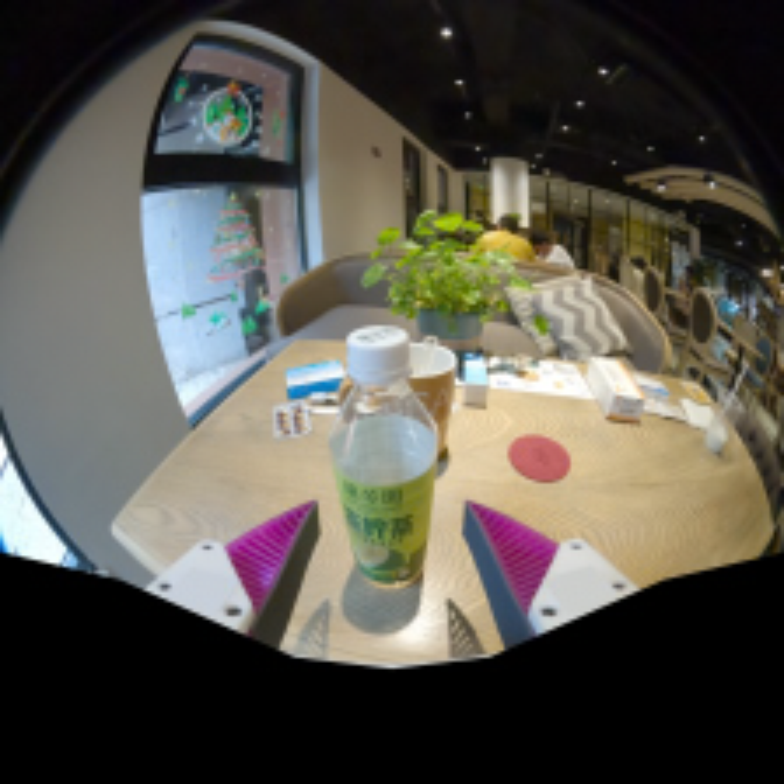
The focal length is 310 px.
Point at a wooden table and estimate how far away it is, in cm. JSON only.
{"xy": [211, 491], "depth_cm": 31.6}
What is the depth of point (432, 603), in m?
0.212
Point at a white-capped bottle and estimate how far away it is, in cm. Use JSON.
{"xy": [386, 463], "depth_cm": 15.2}
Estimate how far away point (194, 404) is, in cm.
106.2
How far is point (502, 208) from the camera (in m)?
4.254
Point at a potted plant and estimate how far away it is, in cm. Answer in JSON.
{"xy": [446, 274], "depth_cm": 49.1}
